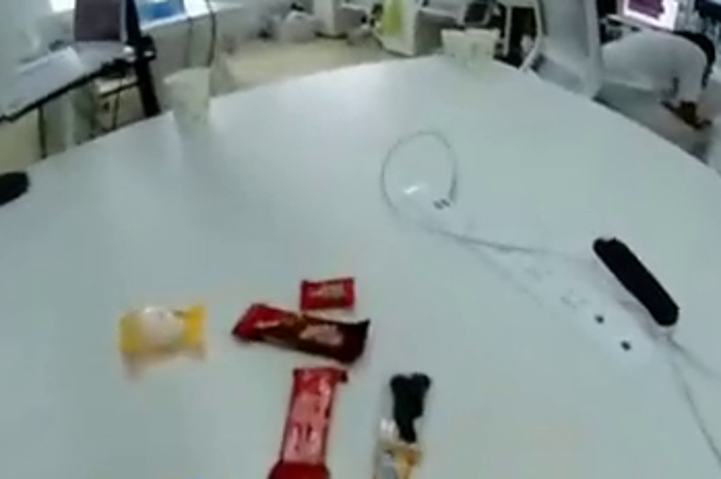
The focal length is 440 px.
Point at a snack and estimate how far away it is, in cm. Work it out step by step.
Location: (321, 337)
Edge pixels: (235, 322), (364, 343)
Apparent size = √((364 - 235)² + (343 - 322)²) = 131 px
True size ≈ 9.7 cm
Distance from the camera = focal length · true size / apparent size = 440 · 9.7 / 131 = 32.6 cm
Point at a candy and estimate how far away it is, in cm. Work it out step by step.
Location: (321, 296)
Edge pixels: (300, 295), (353, 292)
Apparent size = √((353 - 300)² + (295 - 292)²) = 53 px
True size ≈ 4.1 cm
Distance from the camera = focal length · true size / apparent size = 440 · 4.1 / 53 = 34.0 cm
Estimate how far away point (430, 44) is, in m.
3.333
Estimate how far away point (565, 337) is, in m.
0.308
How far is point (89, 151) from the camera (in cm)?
59.7
